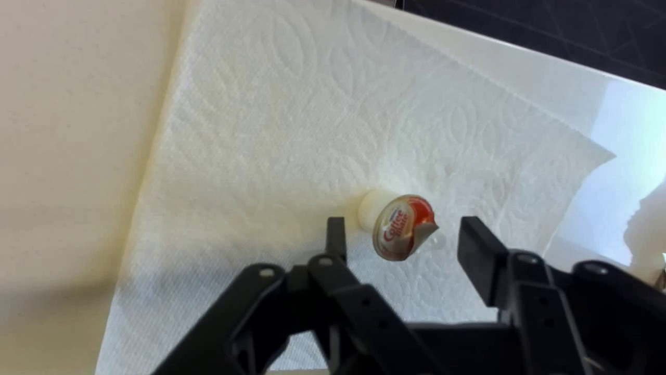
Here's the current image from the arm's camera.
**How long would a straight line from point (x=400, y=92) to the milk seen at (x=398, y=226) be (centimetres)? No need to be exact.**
7 centimeters

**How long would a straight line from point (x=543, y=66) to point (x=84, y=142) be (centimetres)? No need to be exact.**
24 centimeters

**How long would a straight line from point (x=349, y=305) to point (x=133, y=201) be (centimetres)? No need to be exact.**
10 centimeters

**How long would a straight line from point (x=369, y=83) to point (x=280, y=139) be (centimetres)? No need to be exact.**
5 centimeters

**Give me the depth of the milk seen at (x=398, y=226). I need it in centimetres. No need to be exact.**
17 centimeters

